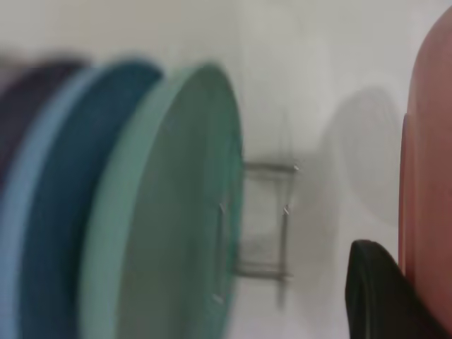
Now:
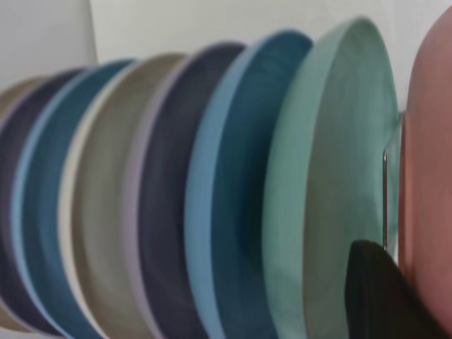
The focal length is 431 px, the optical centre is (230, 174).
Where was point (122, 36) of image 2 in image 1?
out of view
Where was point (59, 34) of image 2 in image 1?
out of view
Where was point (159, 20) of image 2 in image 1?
out of view
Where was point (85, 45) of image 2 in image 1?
out of view
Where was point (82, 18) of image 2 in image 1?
out of view
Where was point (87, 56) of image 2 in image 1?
out of view
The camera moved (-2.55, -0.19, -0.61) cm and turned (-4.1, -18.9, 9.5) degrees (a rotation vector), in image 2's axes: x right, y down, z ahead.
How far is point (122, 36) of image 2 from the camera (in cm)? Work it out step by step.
Match in image 1: out of view, so can't triangulate
Depth ≈ 41.9 cm
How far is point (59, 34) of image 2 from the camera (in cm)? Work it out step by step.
Match in image 1: out of view, so can't triangulate
Depth ≈ 45.1 cm
